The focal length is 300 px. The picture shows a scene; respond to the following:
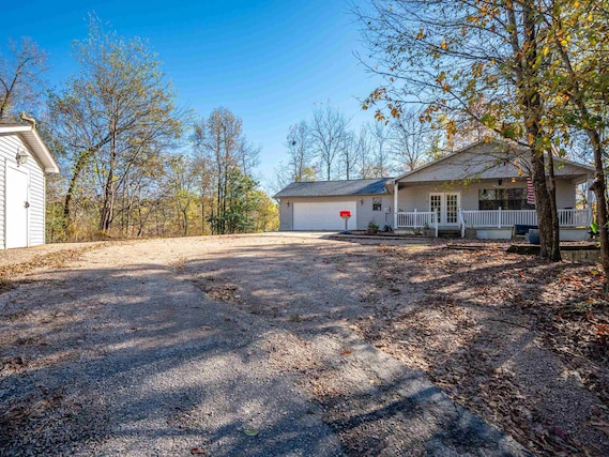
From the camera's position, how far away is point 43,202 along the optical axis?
9804 millimetres

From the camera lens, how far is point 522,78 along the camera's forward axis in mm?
3243

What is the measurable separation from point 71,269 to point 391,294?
501 centimetres

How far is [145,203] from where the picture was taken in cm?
1684

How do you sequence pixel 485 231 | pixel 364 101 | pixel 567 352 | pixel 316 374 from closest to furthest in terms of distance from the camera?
pixel 316 374 < pixel 567 352 < pixel 364 101 < pixel 485 231

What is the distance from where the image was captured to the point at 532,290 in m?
4.45

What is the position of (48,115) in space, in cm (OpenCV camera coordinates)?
(-1203, -533, 1378)

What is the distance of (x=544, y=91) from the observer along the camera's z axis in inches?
120

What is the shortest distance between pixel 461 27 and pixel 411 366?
16.4 ft

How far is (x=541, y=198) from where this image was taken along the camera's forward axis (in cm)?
652

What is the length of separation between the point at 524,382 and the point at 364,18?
17.5 feet

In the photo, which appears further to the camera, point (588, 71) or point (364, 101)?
point (364, 101)

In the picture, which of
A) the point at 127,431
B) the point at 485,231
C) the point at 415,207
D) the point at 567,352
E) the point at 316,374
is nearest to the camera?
the point at 127,431

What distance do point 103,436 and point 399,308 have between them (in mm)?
3119

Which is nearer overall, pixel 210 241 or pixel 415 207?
pixel 210 241

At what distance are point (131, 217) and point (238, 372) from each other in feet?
60.6

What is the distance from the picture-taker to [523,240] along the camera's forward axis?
11.7 m

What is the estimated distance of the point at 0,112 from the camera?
1423 centimetres

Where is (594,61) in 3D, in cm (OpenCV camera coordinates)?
(248, -143, 268)

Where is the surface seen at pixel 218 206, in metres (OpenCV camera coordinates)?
(-6.45, -1.68, 22.43)

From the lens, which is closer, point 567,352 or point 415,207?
point 567,352

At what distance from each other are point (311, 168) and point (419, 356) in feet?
89.9

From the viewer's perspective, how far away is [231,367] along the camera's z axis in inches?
90.1
